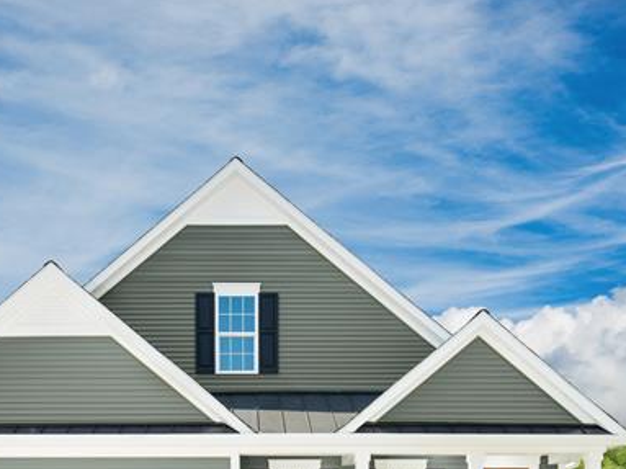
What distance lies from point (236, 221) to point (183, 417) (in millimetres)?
4841

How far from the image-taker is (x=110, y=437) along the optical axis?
20051 millimetres

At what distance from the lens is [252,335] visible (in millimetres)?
23892

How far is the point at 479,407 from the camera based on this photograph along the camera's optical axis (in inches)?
843

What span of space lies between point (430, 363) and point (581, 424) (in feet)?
9.21

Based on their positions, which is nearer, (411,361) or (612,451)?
(411,361)

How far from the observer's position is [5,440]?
20.1 m

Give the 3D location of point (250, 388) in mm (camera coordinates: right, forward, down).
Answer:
(-1188, 23638, 2943)

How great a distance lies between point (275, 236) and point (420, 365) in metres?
4.54

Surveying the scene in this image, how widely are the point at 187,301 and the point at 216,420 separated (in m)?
3.73

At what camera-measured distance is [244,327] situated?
23.9m

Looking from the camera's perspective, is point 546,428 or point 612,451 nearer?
point 546,428

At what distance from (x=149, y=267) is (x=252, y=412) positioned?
3.72 metres

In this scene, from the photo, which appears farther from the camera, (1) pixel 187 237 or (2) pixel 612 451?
(2) pixel 612 451

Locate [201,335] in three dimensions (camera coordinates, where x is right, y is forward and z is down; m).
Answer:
(-2.14, 23.80, 1.95)

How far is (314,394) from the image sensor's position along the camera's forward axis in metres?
23.6

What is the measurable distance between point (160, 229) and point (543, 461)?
333 inches

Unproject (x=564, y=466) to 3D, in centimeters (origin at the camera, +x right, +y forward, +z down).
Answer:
(472, 2349, 437)

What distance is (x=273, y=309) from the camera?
2397 centimetres

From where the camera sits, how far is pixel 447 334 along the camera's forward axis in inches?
938

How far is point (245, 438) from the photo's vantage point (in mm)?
20284
